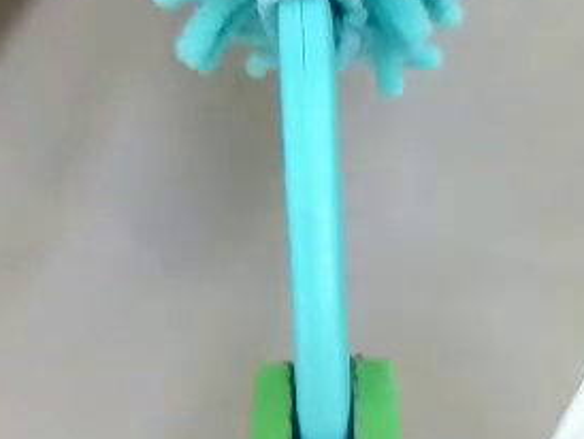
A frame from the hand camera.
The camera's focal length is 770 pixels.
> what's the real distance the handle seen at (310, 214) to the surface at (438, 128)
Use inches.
Somewhere around 13.2 inches.
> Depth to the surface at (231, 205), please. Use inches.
Depth: 17.3 inches.
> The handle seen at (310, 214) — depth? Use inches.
5.1 inches from the camera.
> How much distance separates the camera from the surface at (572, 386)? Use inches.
Maybe 17.2 inches.
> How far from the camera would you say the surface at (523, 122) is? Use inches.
It's about 17.9 inches away.
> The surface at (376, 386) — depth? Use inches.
Somewhere near 5.3 inches.
